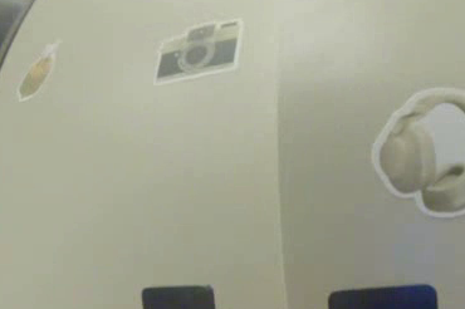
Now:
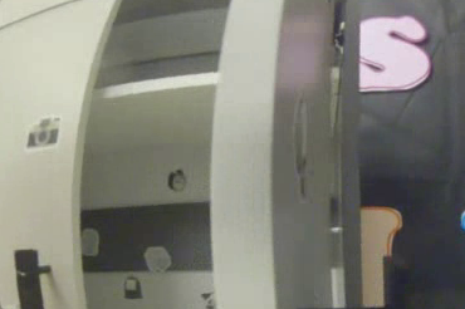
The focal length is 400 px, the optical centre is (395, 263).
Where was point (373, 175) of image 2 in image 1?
out of view
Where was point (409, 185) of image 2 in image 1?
out of view
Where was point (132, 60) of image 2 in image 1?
hidden
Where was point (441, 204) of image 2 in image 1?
out of view
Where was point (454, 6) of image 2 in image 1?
out of view
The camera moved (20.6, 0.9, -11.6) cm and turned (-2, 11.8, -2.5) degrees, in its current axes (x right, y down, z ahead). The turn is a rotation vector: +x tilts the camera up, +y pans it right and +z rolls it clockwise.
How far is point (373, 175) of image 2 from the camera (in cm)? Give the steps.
Same point in image 1: out of view, so can't triangulate
Estimated depth ≈ 74.1 cm
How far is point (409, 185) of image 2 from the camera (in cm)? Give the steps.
Same point in image 1: out of view, so can't triangulate
Estimated depth ≈ 74.6 cm
